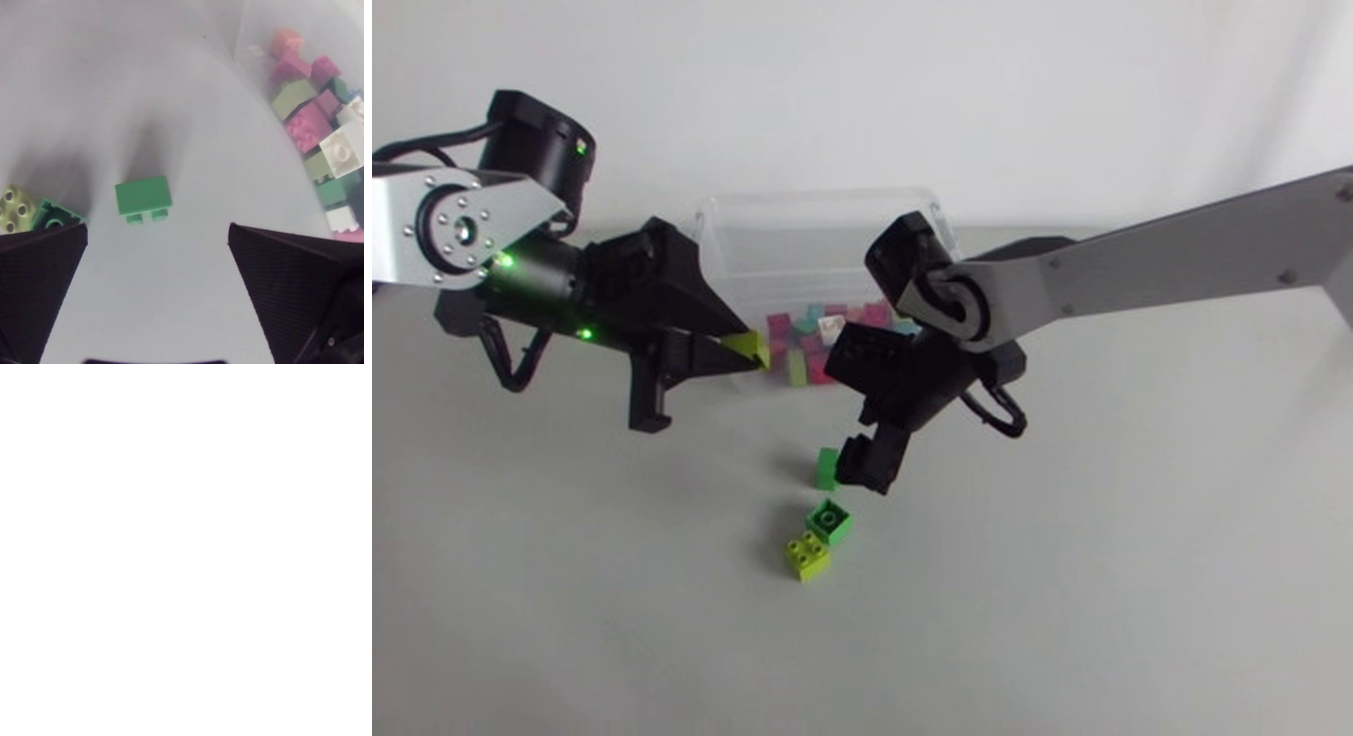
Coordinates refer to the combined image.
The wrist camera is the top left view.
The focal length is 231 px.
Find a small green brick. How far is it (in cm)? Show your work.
Pixel: (145, 197)
Edges: (119, 205), (171, 196)
Size in pixels = √((171 − 119)² + (205 − 196)²) = 53 px
True size ≈ 3.1 cm
Depth = focal length × true size / size in pixels = 231 × 3.1 / 53 = 13.5 cm
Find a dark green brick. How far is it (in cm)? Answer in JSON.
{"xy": [56, 214], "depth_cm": 13.9}
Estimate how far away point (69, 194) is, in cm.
16.2
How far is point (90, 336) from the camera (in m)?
0.129
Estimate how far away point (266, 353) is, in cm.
12.7
